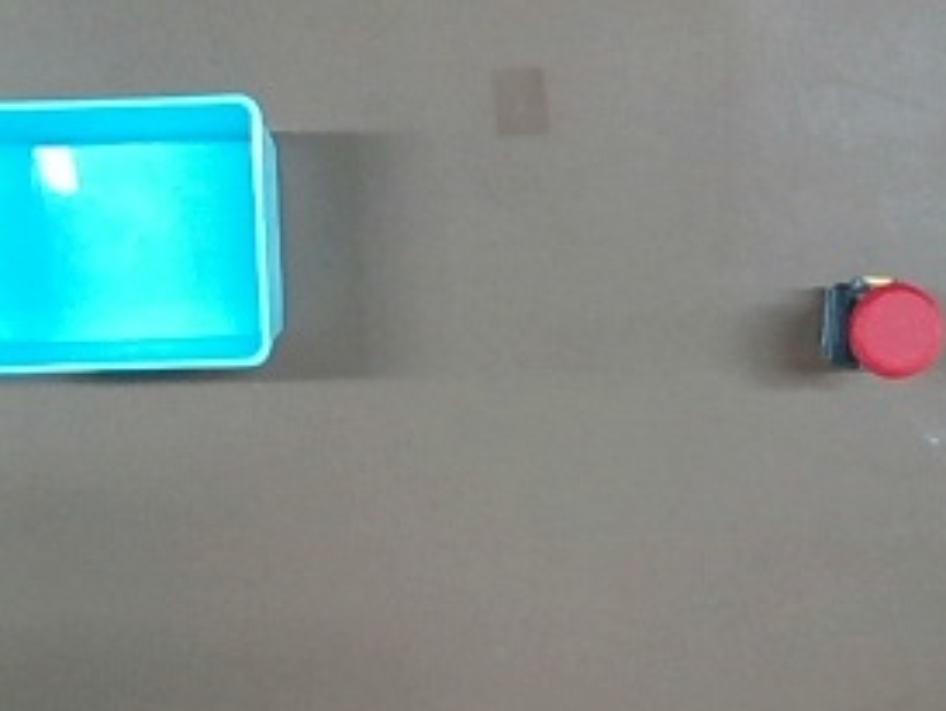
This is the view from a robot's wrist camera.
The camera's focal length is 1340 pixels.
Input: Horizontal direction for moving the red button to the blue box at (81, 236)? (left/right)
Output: left
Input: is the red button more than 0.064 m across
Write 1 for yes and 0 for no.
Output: 0
